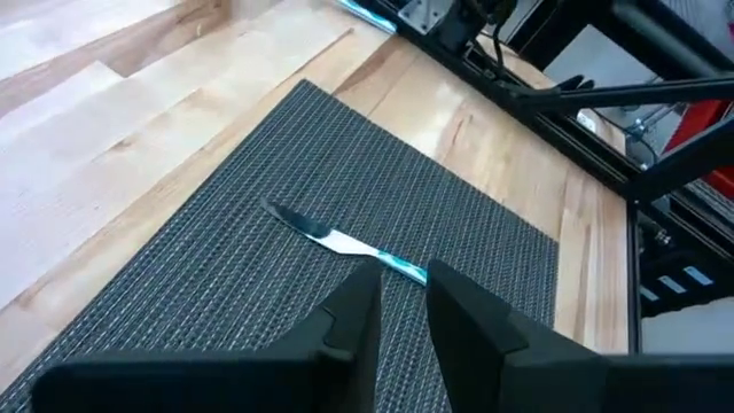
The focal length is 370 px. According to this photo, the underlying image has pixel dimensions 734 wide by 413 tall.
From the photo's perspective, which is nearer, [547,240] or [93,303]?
[93,303]

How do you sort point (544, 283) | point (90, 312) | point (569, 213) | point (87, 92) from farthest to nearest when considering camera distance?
point (569, 213) > point (544, 283) > point (87, 92) > point (90, 312)

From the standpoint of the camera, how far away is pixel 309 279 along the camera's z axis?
1.015 feet

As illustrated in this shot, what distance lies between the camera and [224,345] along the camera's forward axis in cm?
26.0

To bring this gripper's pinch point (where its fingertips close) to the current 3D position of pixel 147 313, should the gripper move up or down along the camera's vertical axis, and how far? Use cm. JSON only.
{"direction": "down", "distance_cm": 5.2}

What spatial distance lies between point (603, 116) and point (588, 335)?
490 millimetres

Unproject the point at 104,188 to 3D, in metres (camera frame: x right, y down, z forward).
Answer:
(-0.202, -0.016, 0.280)

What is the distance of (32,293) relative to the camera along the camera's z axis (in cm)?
23.3

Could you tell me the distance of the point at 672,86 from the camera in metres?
0.514

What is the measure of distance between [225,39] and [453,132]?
293 mm

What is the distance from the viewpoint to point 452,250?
15.16 inches

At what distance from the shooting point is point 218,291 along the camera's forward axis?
0.907 ft

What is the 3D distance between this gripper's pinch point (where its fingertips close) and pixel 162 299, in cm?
22.1

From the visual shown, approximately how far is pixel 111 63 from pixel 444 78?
40.7 cm

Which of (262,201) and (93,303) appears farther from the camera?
(262,201)

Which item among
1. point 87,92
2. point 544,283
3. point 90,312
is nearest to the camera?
point 90,312

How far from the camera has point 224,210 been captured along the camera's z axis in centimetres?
30.9

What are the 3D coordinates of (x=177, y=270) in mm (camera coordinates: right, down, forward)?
(-143, 44, 272)

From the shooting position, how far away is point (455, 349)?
0.255ft

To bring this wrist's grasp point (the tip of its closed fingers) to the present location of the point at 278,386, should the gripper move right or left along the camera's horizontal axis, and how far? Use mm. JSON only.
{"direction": "left", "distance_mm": 19}

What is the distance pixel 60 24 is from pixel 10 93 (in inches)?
3.50

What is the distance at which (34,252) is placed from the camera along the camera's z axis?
243 millimetres

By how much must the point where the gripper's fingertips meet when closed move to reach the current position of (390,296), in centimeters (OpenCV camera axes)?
(0.8, 5.8, 22.1)

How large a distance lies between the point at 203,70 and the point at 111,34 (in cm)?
8.5

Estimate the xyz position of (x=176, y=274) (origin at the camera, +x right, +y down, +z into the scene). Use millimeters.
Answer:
(-143, 47, 271)

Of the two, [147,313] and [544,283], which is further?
[544,283]

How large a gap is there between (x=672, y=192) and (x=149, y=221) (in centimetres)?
72.3
